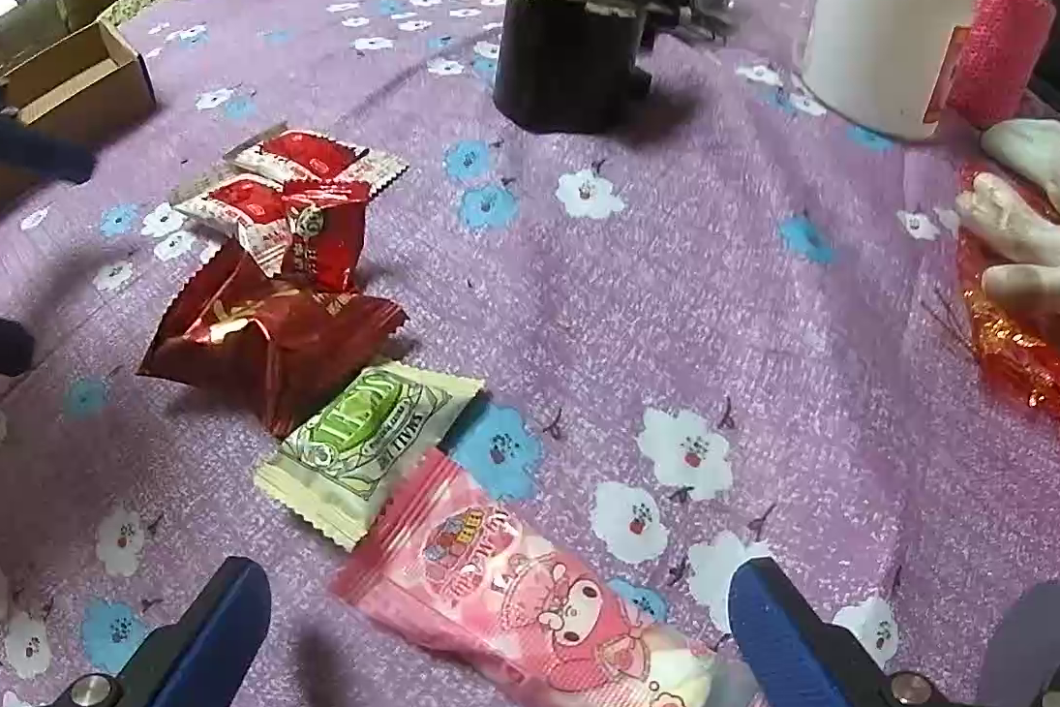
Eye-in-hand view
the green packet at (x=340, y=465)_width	0.024 metres.
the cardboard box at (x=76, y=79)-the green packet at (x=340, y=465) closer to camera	The green packet.
